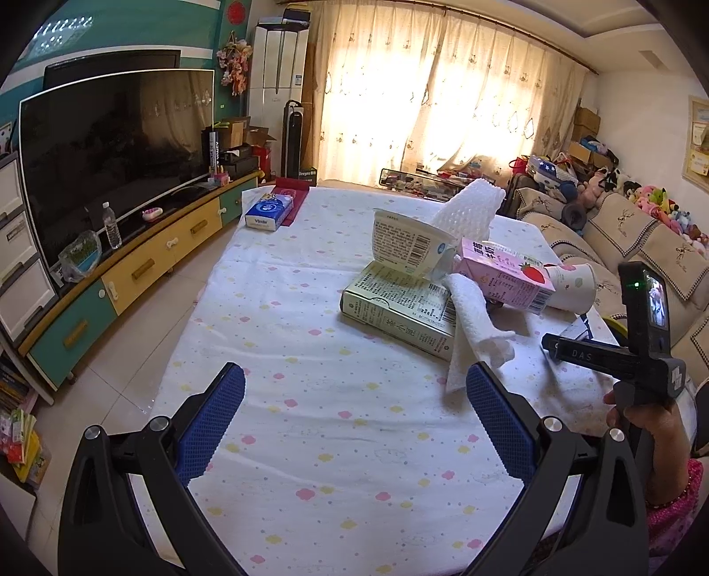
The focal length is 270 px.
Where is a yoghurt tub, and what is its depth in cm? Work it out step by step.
Location: (407, 242)
Endpoints: (402, 272), (419, 220)
Span in pixels = √((419 − 402)² + (272 − 220)²) = 55 px
Real span ≈ 5.2 cm
Depth = focal length × real span ÷ span in pixels = 270 × 5.2 ÷ 55 = 25.5 cm
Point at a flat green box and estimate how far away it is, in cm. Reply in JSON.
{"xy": [399, 310], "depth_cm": 23.6}
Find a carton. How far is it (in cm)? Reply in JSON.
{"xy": [505, 275], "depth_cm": 25.0}
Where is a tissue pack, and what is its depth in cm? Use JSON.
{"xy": [268, 213], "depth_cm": 38.3}
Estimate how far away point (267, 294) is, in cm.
27.9
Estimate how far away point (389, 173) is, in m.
2.533
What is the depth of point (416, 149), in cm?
253.3
